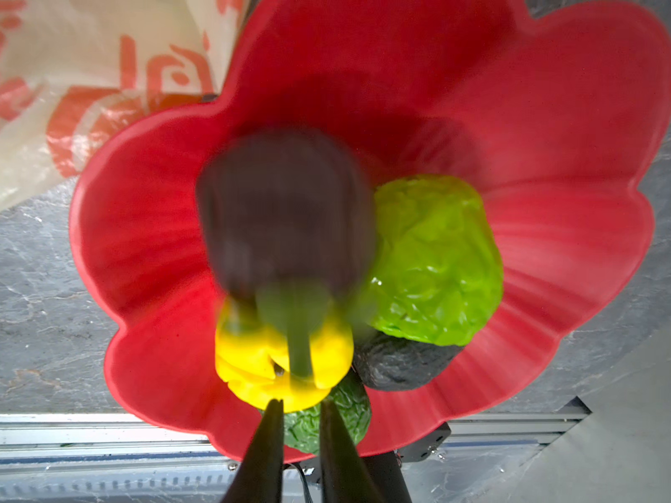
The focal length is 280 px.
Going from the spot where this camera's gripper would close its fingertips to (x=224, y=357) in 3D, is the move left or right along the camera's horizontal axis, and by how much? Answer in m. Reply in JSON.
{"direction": "left", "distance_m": 0.035}

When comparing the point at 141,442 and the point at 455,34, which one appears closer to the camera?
the point at 455,34

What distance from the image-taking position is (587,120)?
120 mm

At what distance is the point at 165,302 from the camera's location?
0.385 feet

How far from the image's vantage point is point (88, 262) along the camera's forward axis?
0.273 feet

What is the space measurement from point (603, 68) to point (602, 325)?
27.5cm

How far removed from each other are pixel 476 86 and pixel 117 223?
5.29 inches

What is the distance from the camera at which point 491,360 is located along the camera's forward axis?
20.6cm

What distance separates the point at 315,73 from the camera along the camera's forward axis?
9.1 cm

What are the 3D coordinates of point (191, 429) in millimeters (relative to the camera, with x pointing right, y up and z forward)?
(-79, -91, 145)

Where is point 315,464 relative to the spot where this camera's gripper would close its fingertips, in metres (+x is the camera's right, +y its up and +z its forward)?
(-0.008, -0.150, 0.188)

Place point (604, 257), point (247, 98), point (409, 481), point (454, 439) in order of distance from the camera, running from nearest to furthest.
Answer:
point (247, 98) → point (604, 257) → point (454, 439) → point (409, 481)

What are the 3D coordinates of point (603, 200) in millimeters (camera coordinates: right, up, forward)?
(115, 21, 138)

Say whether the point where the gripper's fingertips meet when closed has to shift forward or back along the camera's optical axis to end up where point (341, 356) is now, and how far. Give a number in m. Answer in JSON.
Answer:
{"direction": "forward", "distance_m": 0.033}

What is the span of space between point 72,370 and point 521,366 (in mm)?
295

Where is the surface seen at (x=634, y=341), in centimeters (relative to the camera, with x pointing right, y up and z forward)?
(29.9, -8.5, 32.5)

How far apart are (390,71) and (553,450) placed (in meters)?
0.550

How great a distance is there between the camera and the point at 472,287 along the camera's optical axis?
106mm

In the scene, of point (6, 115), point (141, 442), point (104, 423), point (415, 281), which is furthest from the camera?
point (141, 442)

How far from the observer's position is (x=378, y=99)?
0.113m

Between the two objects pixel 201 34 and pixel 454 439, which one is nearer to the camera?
pixel 201 34

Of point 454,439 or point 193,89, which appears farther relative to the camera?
point 454,439

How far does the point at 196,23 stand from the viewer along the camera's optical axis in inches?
2.60

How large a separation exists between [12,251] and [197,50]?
14.5 cm

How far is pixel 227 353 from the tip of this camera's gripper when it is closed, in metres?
0.039

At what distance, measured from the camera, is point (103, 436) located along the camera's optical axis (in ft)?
0.690

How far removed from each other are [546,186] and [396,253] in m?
0.093
